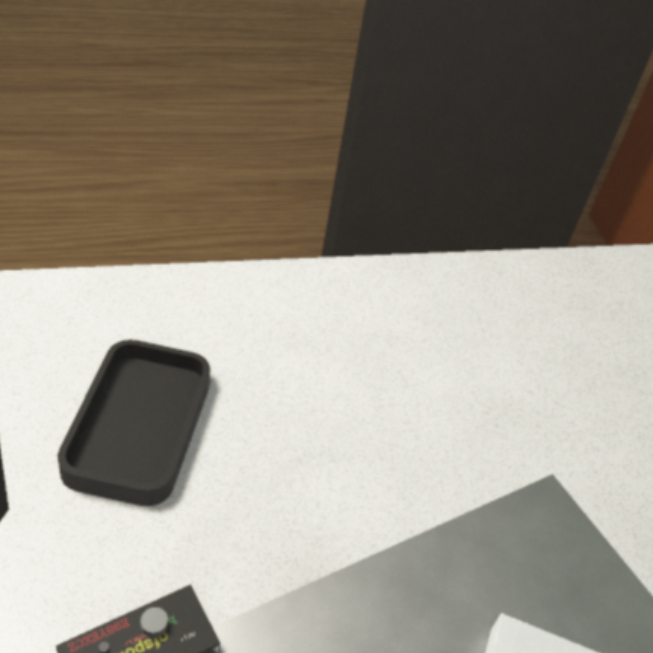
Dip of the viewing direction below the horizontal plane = 45°
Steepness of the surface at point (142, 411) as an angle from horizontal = 0°
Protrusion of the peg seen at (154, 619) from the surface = 0.006 m
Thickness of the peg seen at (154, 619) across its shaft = 0.013 m
